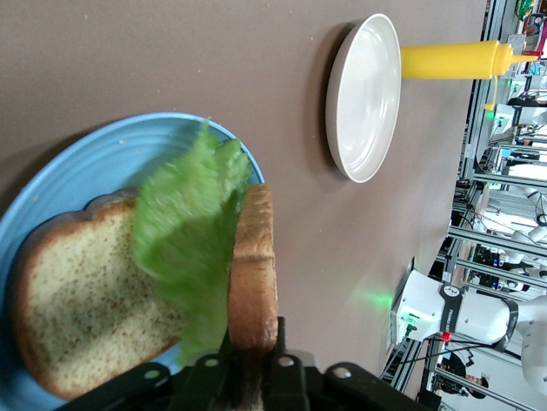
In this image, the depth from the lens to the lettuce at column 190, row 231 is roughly 17.5 cm.
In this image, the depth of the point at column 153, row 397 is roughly 10.4 cm.
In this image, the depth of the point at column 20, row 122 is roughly 15.6 cm.
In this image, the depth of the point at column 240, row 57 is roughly 26.0 cm.
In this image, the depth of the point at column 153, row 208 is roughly 17.6 cm.
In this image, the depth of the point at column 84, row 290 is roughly 17.7 cm.
